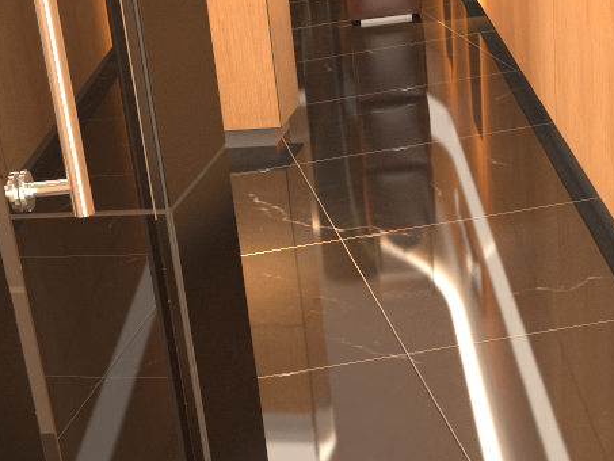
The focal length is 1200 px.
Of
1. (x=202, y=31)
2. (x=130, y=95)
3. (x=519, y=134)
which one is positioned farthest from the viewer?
(x=519, y=134)

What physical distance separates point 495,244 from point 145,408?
2587mm

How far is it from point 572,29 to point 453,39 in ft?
9.20

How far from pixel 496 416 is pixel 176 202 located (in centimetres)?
134

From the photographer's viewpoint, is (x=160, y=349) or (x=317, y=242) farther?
(x=317, y=242)

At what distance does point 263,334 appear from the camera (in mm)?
3850

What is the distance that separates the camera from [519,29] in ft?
19.9

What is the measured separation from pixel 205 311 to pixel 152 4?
0.62 m

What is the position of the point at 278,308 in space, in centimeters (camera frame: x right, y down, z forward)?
(-10, 26, 403)

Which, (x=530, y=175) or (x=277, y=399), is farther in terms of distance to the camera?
(x=530, y=175)

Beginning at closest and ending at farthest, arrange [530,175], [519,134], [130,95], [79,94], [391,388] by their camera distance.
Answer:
[79,94] < [130,95] < [391,388] < [530,175] < [519,134]

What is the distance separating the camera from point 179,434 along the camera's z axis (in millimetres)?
2244

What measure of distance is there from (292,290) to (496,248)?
74 centimetres

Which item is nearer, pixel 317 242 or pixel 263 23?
pixel 317 242

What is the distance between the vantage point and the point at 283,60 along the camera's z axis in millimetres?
5755

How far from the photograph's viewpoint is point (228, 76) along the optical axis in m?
5.65

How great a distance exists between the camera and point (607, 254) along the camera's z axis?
417 centimetres

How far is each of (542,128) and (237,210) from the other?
1501mm

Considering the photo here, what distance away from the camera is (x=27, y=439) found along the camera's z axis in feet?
8.12

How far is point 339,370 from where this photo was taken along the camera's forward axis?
356 cm

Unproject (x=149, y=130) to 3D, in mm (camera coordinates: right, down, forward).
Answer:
(-283, -180, 2158)

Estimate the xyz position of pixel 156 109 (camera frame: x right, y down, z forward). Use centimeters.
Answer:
(-27, -22, 215)

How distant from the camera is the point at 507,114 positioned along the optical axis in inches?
230
